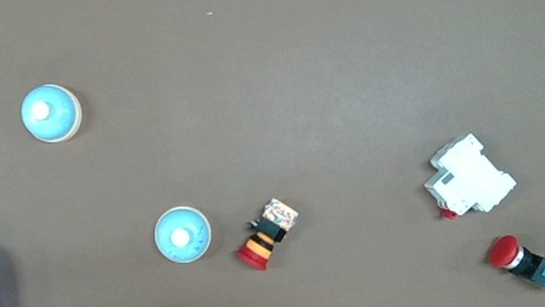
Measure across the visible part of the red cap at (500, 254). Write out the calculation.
Actual size ≈ 3.7 cm
Edges: (492, 264), (517, 238)
Apparent size = √((517 - 492)² + (264 - 238)²) = 36 px
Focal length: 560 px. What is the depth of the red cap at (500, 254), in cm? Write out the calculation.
Depth = focal length × actual size / apparent size = 560 × 3.7 / 36 = 57.6 cm
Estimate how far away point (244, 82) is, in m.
0.62
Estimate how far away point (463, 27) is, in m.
0.60
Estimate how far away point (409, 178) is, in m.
0.62
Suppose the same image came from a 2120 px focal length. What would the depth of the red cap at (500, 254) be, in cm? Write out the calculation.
Depth = focal length × actual size / apparent size = 2120 × 3.7 / 36 = 217.9 cm
